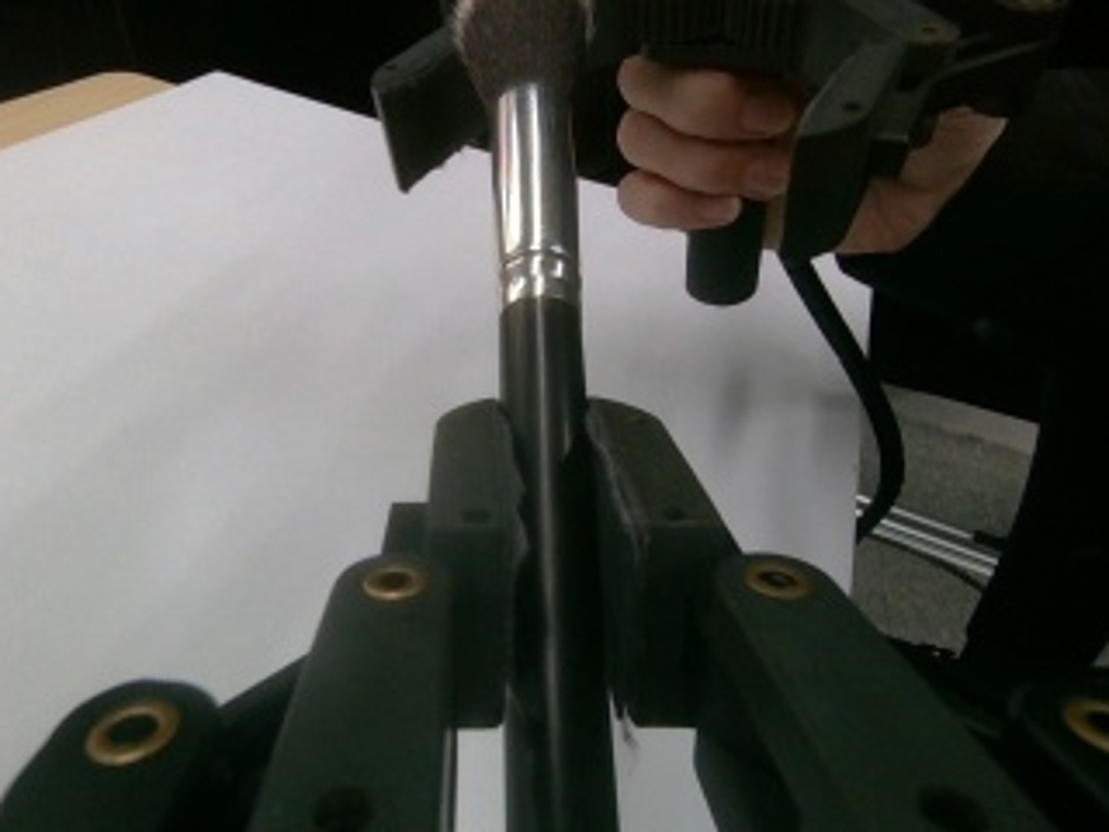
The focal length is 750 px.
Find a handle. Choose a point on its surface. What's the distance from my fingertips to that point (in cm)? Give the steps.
Where the fingertips would meet: pixel (535, 466), depth: about 11.4 cm
Handle: pixel (722, 251), depth: about 25.7 cm
Ahead = object depth - fingertip depth = 25.7 - 11.4 = 14.3 cm
Right of the fingertips: about 7.6 cm
Down from the fingertips: about -6.4 cm
Distance = sqrt(ahead^2 + right^2 + down^2) = sqrt(14.3^2 + 7.6^2 + (-6.4)^2) = 17.4 cm
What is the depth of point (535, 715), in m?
0.081
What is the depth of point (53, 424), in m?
0.281
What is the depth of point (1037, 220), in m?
0.269
